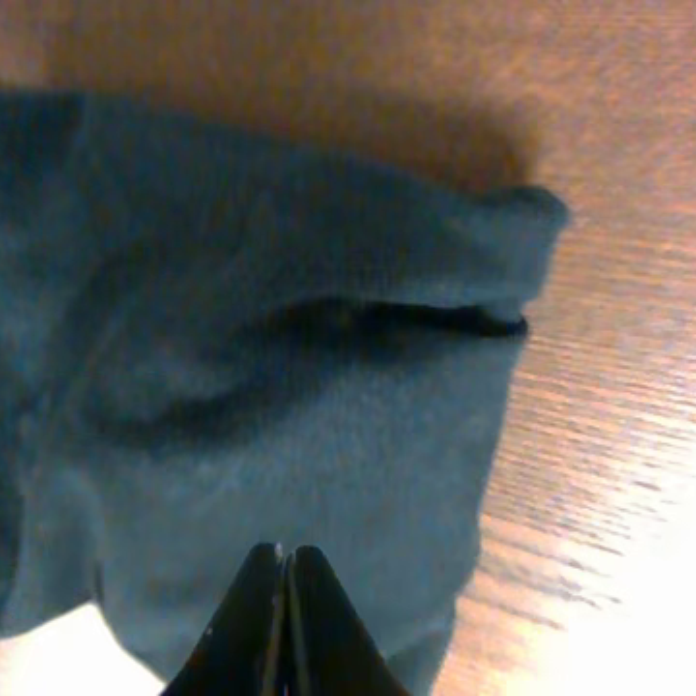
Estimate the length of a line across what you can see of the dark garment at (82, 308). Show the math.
Physical size ≈ 17.0 cm
Opposite edges: (20, 631), (122, 101)
Size in the image = √((122 − 20)² + (631 − 101)²) = 540 px
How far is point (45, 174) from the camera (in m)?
0.176
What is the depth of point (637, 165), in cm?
13.7
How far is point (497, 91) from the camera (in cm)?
14.5
